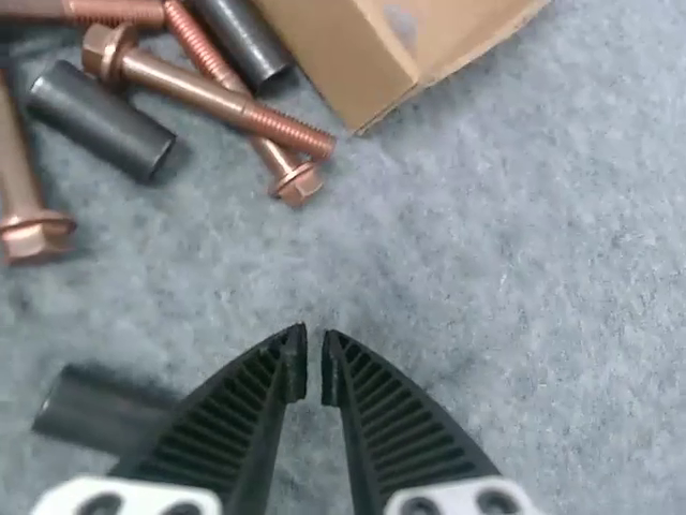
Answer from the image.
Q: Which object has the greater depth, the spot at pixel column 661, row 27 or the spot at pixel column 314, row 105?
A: The spot at pixel column 661, row 27 sits farther back.
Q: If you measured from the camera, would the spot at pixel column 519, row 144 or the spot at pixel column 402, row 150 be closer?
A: The spot at pixel column 402, row 150 sits closer.
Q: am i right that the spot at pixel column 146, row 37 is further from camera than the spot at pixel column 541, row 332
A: No
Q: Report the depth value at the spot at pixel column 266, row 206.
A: I'd say 16.5 cm.
